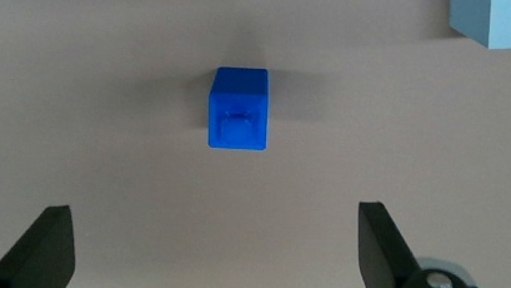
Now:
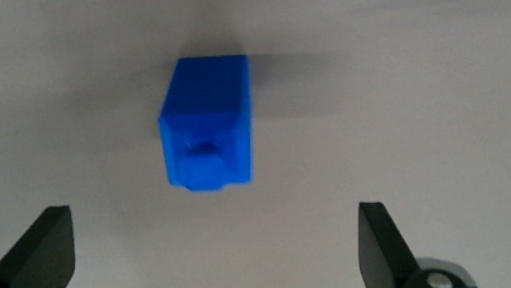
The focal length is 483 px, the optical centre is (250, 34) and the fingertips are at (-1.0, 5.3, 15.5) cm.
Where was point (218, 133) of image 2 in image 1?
[249, 108]
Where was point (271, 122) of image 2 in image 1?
[281, 122]
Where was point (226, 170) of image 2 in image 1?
[252, 135]
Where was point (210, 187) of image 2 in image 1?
[240, 144]
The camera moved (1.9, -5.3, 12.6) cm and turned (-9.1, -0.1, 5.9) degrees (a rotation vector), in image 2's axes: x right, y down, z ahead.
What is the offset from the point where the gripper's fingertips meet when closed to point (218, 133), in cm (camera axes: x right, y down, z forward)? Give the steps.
Match in image 1: (249, 108)
Lens distortion: small
Corrected for the turn = (249, 108) rotated by (9.1, 0.1, -5.9) degrees = (253, 31)
Disparity in y = 31 - 133 = -102 px
Pixels from centre = 31 - 34 = -3 px
Depth = (focal length * move down - pixels from centre * move ahead) / disparity = (483 * (-5.3) - (-3) * 12.6) / (-102) = (-2559.9 - (-37.8)) / (-102) = -2522.1 / (-102) = 24.7 cm
Right of the camera = (x - centre x) * depth / focal length = (218 - 250) * 24.7 / 483 = -1.6 cm
Down from the camera = (y - centre y) * depth / focal length = (133 - 34) * 24.7 / 483 = 5.1 cm
From the fingertips = (right, down, depth) - fingertips = (-1.6, 5.1, 24.7) - (-1.0, 5.3, 15.5) = (-0.6, -0.2, 9.2) cm
Is that point where the fingertips would close? no
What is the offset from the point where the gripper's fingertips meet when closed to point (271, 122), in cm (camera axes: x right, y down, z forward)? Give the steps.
Match in image 1: (281, 122)
Lens distortion: small
Corrected for the turn = (281, 122) rotated by (9.1, 0.1, -5.9) degrees = (286, 41)
Disparity in y = 41 - 122 = -81 px
Pixels from centre = 41 - 34 = 7 px
Depth = (focal length * move down - pixels from centre * move ahead) / disparity = (483 * (-5.3) - 7 * 12.6) / (-81) = (-2559.9 - 88.2) / (-81) = -2648.1 / (-81) = 32.7 cm
Right of the camera = (x - centre x) * depth / focal length = (271 - 250) * 32.7 / 483 = 1.4 cm
Down from the camera = (y - centre y) * depth / focal length = (122 - 34) * 32.7 / 483 = 6.0 cm
From the fingertips = (right, down, depth) - fingertips = (1.4, 6.0, 32.7) - (-1.0, 5.3, 15.5) = (2.4, 0.7, 17.2) cm
Is that point where the fingertips would close? no
